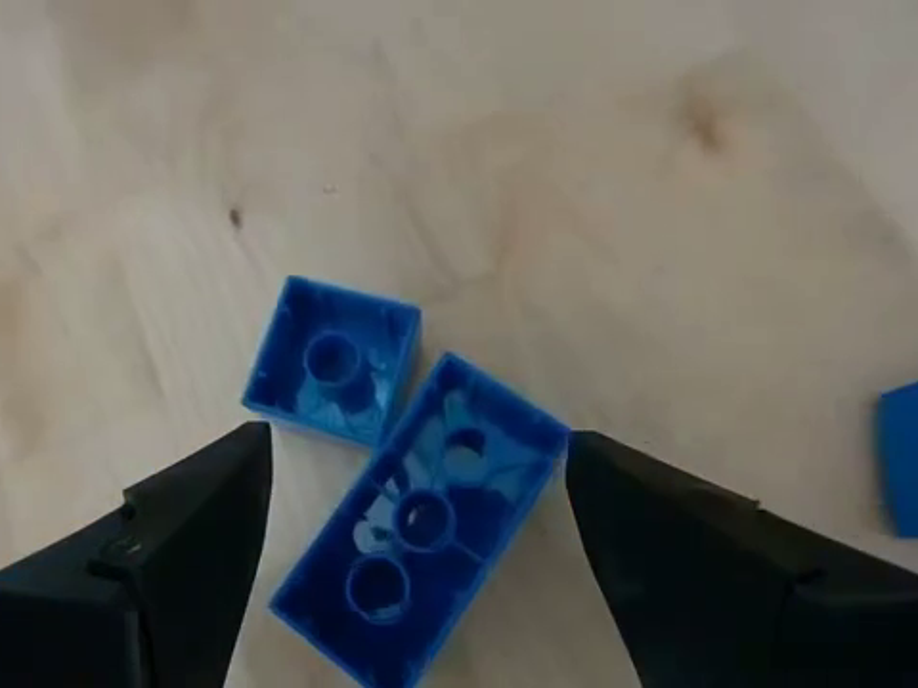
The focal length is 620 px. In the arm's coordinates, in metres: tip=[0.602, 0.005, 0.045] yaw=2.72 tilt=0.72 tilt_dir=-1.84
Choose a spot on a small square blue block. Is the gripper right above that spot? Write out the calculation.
Small square blue block: at (329, 358)
Spot straight below the gripper: (436, 474)
Gap right in the picture ≈ -0.023 m
Gap up in the picture ≈ 0.026 m
Picture right, in the arm's axes = (cos(yaw), sin(yaw)) = (cos(2.72), sin(2.72)) = (-0.912, 0.409)
Picture up, in the arm's axes = (-sin(yaw), cos(yaw)) = (-0.409, -0.912)
Move = gap right * picture right + gap up * picture up = -0.023 * (-0.912, 0.409) + 0.026 * (-0.409, -0.912) = (0.010, -0.033) m
New position = tip + move = (0.602, 0.005) + (0.010, -0.033) = (0.612, -0.028) m
Length of the move = sqrt(0.010^2 + (-0.033)^2) = 0.034 m
Lined up (within 0.02 m)? 0.034 >= 0.02, so no
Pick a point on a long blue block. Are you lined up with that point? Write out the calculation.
Long blue block: at (415, 526)
Spot straight below the gripper: (436, 474)
Gap right in the picture ≈ -0.004 m
Gap up in the picture ≈ -0.010 m
Picture right, in the arm's axes = (cos(yaw), sin(yaw)) = (cos(2.72), sin(2.72)) = (-0.912, 0.409)
Picture up, in the arm's axes = (-sin(yaw), cos(yaw)) = (-0.409, -0.912)
Move = gap right * picture right + gap up * picture up = -0.004 * (-0.912, 0.409) + (-0.010) * (-0.409, -0.912) = (0.008, 0.007) m
New position = tip + move = (0.602, 0.005) + (0.008, 0.007) = (0.610, 0.012) m
Length of the move = sqrt(0.008^2 + 0.007^2) = 0.011 m
Lined up (within 0.02 m)? 0.011 < 0.02, so yes
